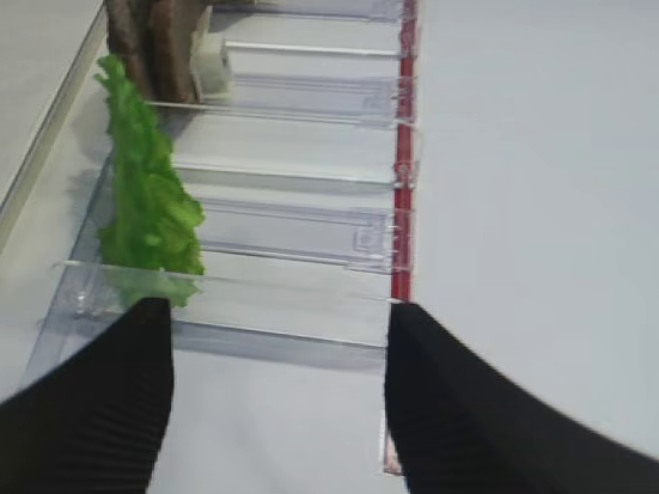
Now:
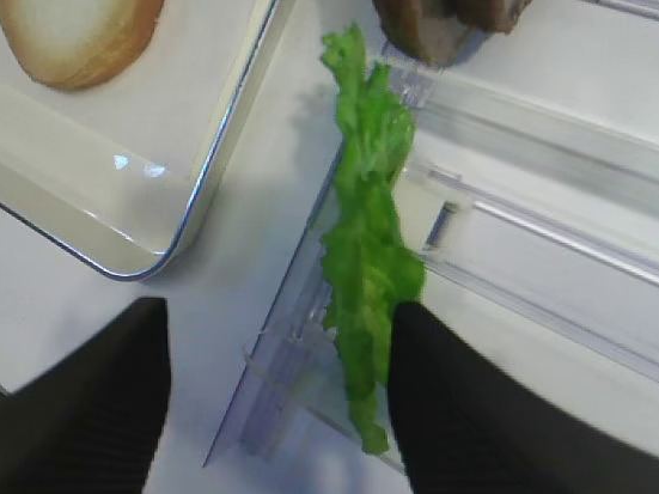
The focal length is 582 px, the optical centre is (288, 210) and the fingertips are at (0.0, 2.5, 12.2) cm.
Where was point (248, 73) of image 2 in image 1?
[34, 152]
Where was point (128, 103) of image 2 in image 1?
out of view
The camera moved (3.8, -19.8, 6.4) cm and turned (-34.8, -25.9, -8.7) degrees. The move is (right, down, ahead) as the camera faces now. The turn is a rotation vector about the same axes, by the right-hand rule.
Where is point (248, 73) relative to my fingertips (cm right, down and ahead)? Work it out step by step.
In image 1: (34, 152)
Lens distortion: small
Corrected for the turn = (34, 152) rotated by (34.8, 25.9, 8.7) degrees = (333, -292)
Shift in y = -292 - 73 = -365 px
Pixels from centre = -292 - 210 = -502 px
Depth = (focal length * move down - pixels from centre * move ahead) / shift = (582 * (-19.8) - (-502) * 6.4) / (-365) = (-11523.6 - (-3212.8)) / (-365) = -8310.8 / (-365) = 22.8 cm
Right of the camera = (x - centre x) * depth / focal length = (248 - 288) * 22.8 / 582 = -1.6 cm
Down from the camera = (y - centre y) * depth / focal length = (73 - 210) * 22.8 / 582 = -5.4 cm
Offset = (right, down, depth) - fingertips = (-1.6, -5.4, 22.8) - (0.0, 2.5, 12.2) = (-1.6, -7.9, 10.6) cm
Between the fingers? no
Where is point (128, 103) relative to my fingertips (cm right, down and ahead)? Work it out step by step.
In image 1: out of view, so can't triangulate
Estimated depth ~ 27.9 cm
Right of the camera = (x - centre x) * depth / focal length = (128 - 288) * 27.9 / 582 = -7.7 cm
Down from the camera = (y - centre y) * depth / focal length = (103 - 210) * 27.9 / 582 = -5.1 cm
Offset = (right, down, depth) - fingertips = (-7.7, -5.1, 27.9) - (0.0, 2.5, 12.2) = (-7.7, -7.6, 15.7) cm
Between the fingers? no
